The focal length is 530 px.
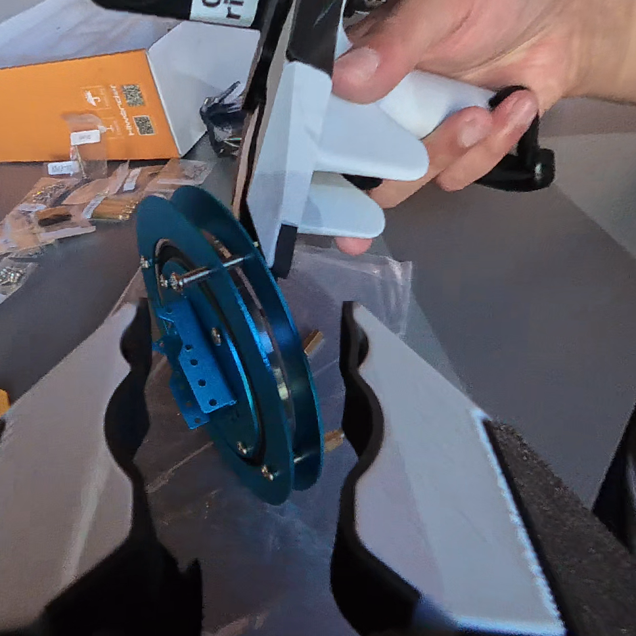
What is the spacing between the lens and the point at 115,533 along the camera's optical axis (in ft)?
0.219

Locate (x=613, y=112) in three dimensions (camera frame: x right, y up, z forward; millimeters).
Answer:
(195, 138, 405)

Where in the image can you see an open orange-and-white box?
(25, 66)

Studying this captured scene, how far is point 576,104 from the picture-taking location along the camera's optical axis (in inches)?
16.61

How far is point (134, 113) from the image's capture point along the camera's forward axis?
42.5 cm

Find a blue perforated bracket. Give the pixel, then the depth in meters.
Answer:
(196, 366), 0.160 meters

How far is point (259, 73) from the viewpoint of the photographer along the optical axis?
0.226 metres

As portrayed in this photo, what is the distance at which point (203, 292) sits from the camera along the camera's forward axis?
0.494 ft

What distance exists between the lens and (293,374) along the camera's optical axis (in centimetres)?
13.7

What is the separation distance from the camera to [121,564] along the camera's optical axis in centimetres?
6.4

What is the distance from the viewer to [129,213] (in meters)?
0.396
